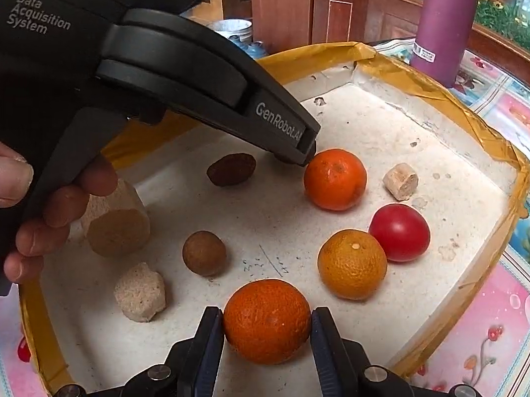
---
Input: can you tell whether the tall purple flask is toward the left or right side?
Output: right
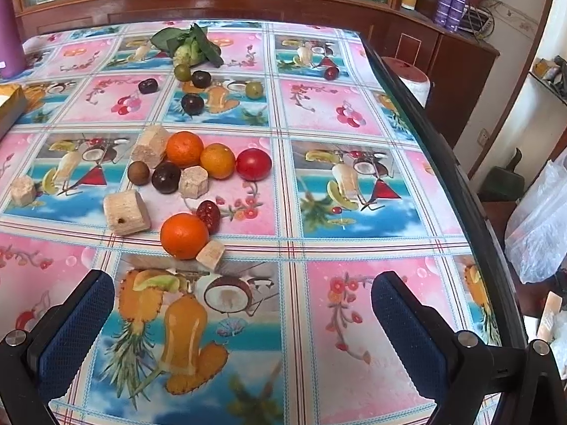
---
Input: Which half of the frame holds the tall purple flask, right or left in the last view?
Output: left
